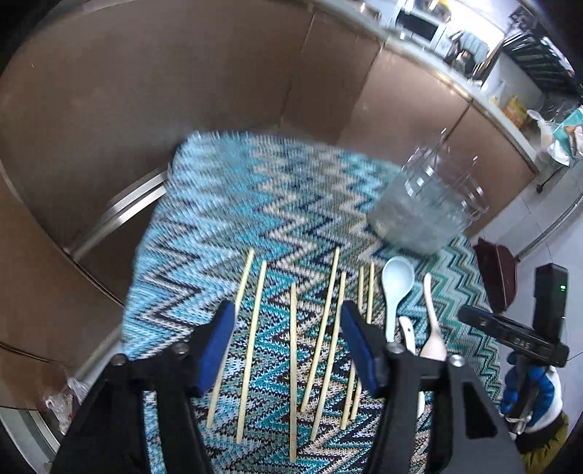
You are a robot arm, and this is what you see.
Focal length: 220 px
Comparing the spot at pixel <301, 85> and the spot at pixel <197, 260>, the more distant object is the spot at pixel <301, 85>.
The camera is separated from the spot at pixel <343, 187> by 34.3cm.
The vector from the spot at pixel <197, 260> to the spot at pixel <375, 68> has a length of 103.7cm.
